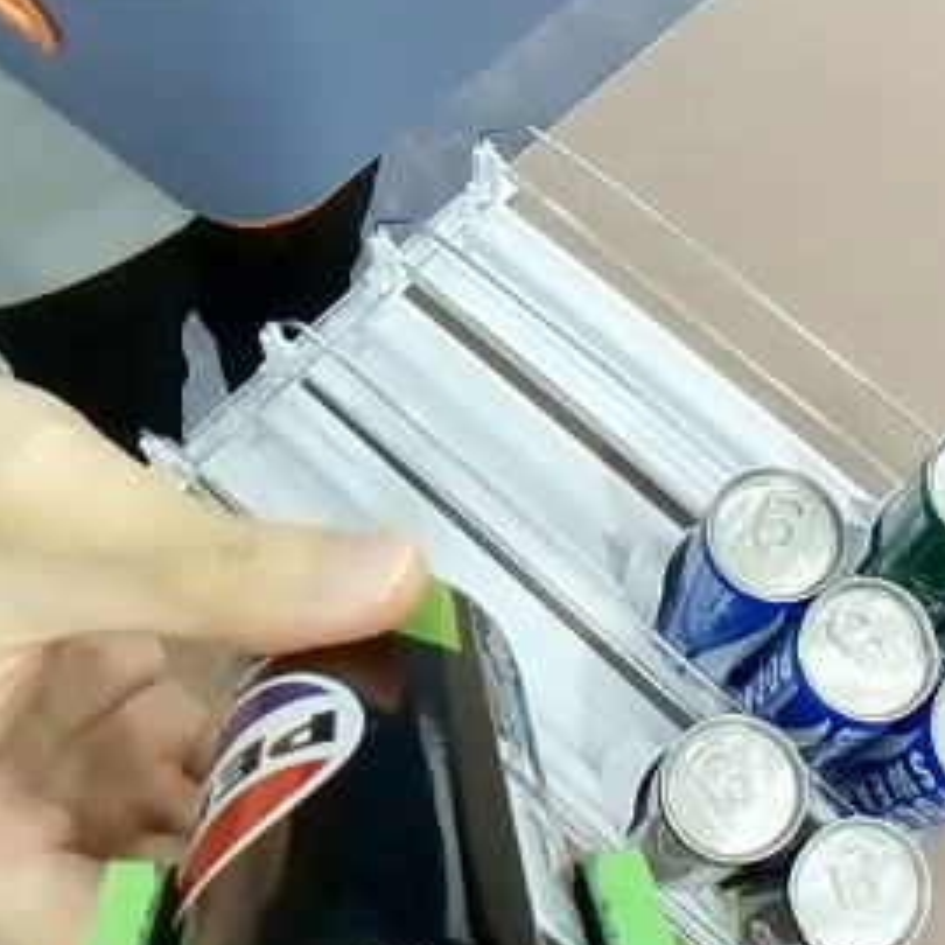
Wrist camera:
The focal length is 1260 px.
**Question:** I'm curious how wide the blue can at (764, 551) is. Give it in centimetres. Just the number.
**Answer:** 4.6

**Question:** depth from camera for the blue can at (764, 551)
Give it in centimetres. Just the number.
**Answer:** 43.0

